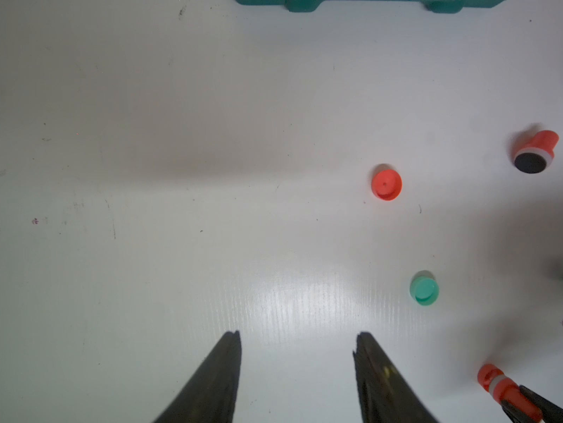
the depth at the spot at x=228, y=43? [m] Looking through the camera, the spot at x=228, y=43 is about 0.193 meters away.
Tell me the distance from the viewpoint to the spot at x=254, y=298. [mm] Seen from the camera, the spot at x=254, y=298 lies at a depth of 219 millimeters.
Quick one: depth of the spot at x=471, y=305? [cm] Along the camera's viewing axis, the spot at x=471, y=305 is 23.1 centimeters out.
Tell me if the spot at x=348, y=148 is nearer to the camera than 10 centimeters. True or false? False.
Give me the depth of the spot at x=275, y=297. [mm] The camera is separated from the spot at x=275, y=297 by 220 millimeters.
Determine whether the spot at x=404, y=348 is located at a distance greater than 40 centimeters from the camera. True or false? False.
